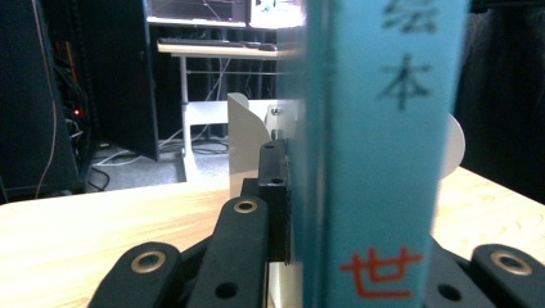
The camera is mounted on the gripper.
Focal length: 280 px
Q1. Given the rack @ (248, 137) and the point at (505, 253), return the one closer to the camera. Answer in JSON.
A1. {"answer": "point at (505, 253)"}

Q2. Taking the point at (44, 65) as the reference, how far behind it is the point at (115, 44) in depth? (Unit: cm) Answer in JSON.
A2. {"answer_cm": 42.2}

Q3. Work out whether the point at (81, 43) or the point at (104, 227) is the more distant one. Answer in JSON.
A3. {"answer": "point at (81, 43)"}

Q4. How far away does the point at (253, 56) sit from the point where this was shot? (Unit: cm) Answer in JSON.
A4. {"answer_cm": 137.5}

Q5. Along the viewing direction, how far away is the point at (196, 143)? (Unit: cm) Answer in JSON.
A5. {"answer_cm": 206.4}

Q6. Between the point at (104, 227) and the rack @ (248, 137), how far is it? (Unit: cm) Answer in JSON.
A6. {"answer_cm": 22.9}

